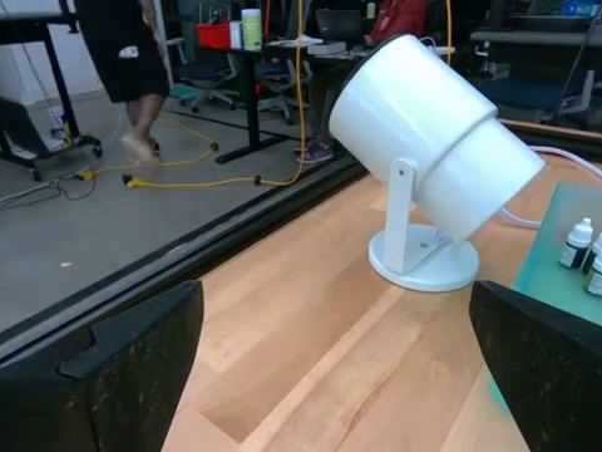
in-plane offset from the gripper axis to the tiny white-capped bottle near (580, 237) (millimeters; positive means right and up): +247, -79
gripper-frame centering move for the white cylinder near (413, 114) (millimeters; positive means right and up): +71, +33
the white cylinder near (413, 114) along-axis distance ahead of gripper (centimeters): 21.6
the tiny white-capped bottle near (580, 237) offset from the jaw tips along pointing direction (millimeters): 255
